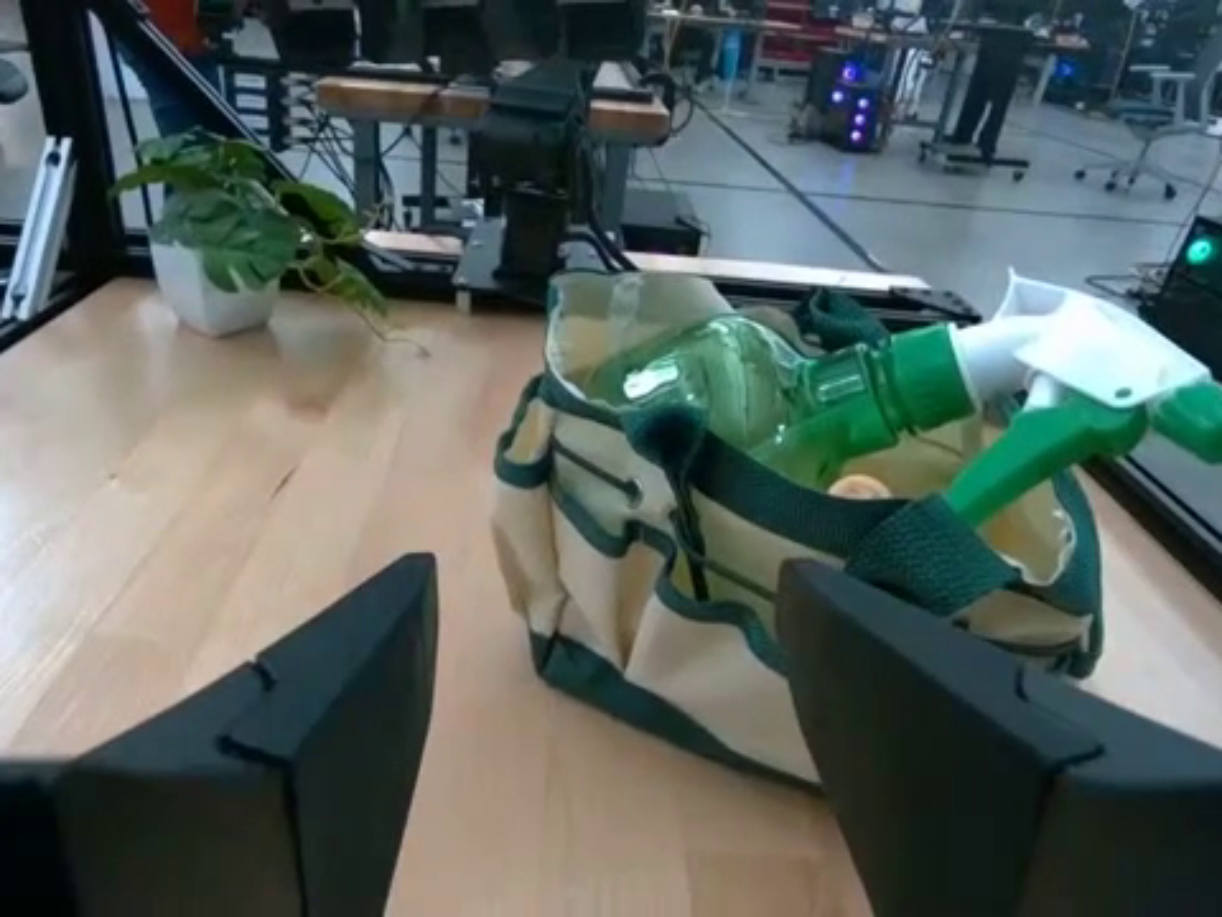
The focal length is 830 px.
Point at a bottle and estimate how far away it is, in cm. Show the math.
Position in the image: (803, 408)
Opposite edges: (586, 389), (970, 413)
Apparent span = √((970 − 586)² + (413 − 389)²) = 385 px
True span ≈ 11.9 cm
Distance = focal length × true span ÷ apparent span = 830 × 11.9 ÷ 385 = 25.7 cm
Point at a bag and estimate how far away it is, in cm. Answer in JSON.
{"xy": [650, 523], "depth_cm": 26.7}
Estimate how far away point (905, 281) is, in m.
0.809
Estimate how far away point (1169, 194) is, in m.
4.634
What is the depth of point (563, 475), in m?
0.289
